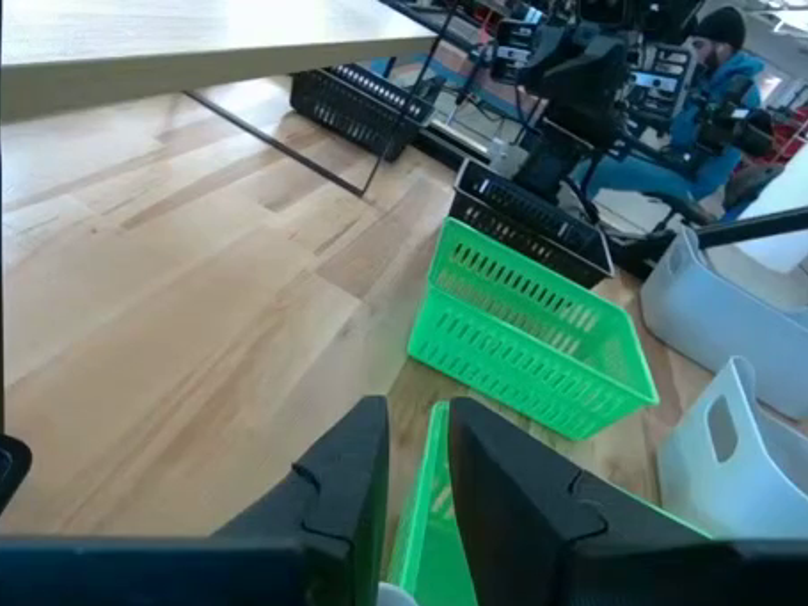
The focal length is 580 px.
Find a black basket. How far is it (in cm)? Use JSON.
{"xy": [354, 100], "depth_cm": 60.7}
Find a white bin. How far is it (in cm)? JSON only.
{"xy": [800, 345], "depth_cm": 52.2}
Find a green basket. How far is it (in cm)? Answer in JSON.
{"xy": [448, 598], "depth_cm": 24.0}
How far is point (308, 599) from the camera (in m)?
0.04
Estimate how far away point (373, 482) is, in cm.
7.2
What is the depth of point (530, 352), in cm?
33.1
